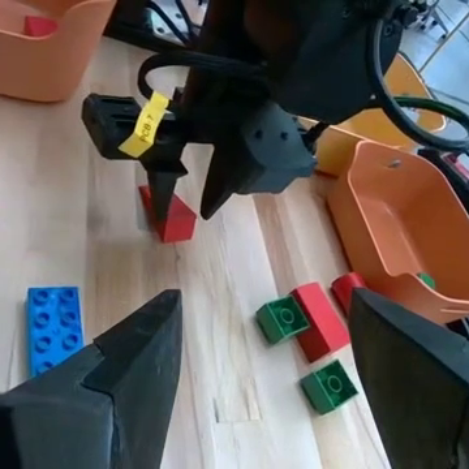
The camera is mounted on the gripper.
For the blue block at column 52, row 304 to be deleted by the crop, which half of the frame should be trimmed off, left or right?

left

If I poke the right side of the blue block at column 52, row 304, as seen in the image, does it move closer to the green brick at column 327, row 386?

no

With y measured downward from the top of the image, whose center has the higher y number, the blue block at column 52, row 304 or the green brick at column 327, row 386?

the green brick

